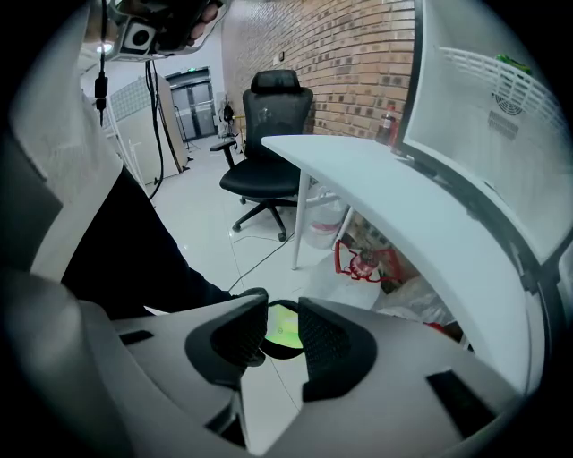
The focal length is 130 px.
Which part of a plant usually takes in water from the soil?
The roots usually take in water from the soil.
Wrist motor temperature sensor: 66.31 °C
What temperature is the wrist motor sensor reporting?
The wrist motor sensor is reporting 66.31 °C.
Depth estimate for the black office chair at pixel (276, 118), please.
32 inches
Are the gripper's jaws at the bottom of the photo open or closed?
The gripper's jaws are slightly open, with a narrow gap between them.
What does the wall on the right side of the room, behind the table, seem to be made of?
Brick or brick-style tiles
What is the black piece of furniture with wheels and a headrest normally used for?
Sitting on, usually at a desk
